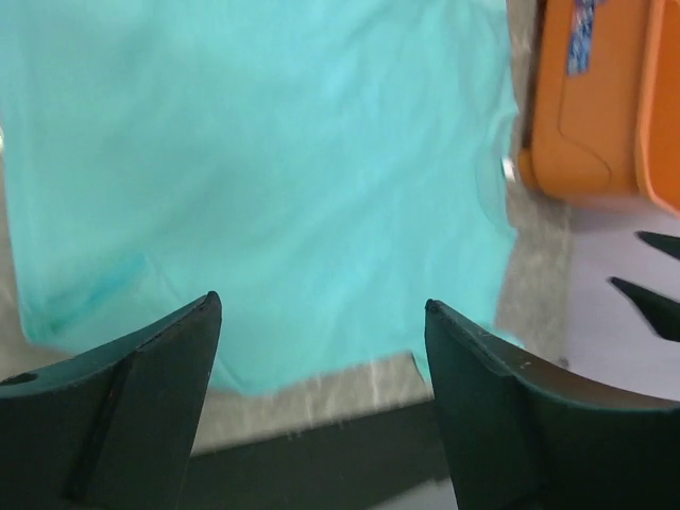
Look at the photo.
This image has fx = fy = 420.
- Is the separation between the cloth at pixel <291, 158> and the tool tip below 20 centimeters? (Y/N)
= N.
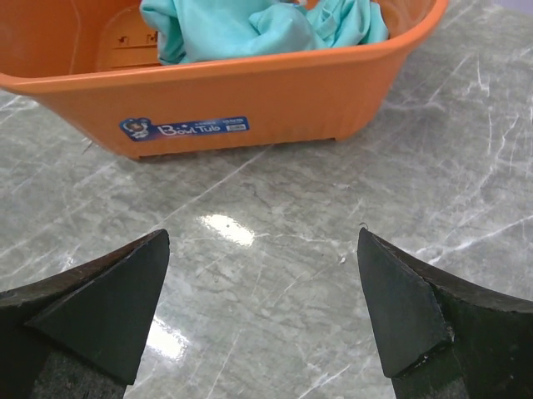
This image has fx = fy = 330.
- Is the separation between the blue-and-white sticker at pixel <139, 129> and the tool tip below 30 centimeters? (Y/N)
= Y.
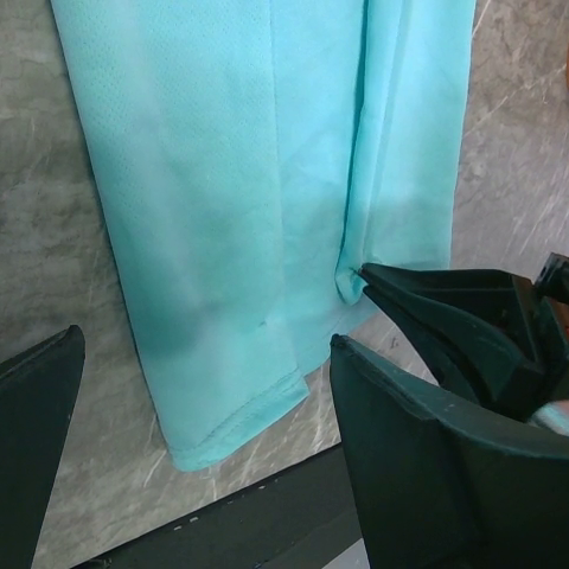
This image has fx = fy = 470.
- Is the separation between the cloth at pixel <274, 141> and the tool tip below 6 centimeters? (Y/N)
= N.
